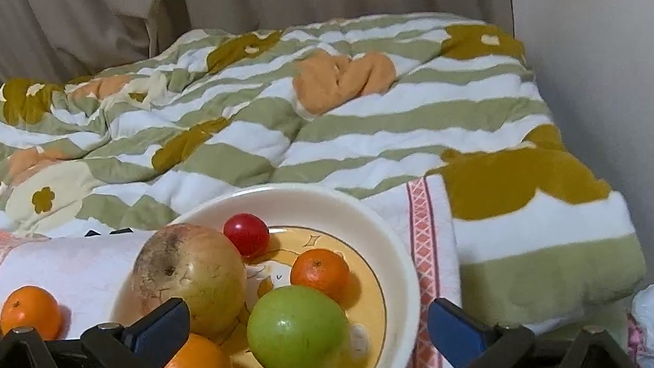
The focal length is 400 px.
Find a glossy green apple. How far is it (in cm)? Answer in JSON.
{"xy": [298, 331], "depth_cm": 18.4}
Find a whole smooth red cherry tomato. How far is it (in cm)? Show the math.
Pixel: (245, 231)
Edge pixels: (233, 215), (264, 252)
Apparent span = sqrt((264 - 233)^2 + (252 - 215)^2) = 48 px
Physical span: about 3.4 cm
Depth = focal length * physical span / apparent span = 400 * 3.4 / 48 = 28.3 cm
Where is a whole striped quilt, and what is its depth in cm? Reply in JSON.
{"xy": [363, 107], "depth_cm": 75.2}
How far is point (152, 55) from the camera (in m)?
1.316
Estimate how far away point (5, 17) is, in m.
1.152
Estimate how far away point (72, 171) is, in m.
0.788
